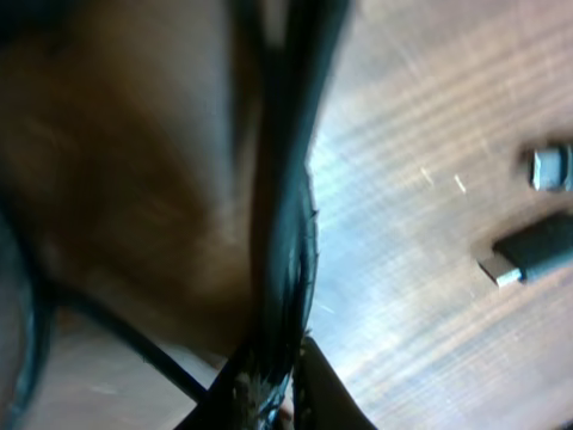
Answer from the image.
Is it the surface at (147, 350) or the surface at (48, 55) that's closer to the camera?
the surface at (48, 55)
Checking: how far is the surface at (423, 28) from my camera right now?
62 mm
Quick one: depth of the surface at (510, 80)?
75 mm
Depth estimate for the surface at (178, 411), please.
99 mm
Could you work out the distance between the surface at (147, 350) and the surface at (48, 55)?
61 mm
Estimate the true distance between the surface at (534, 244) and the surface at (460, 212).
29 mm
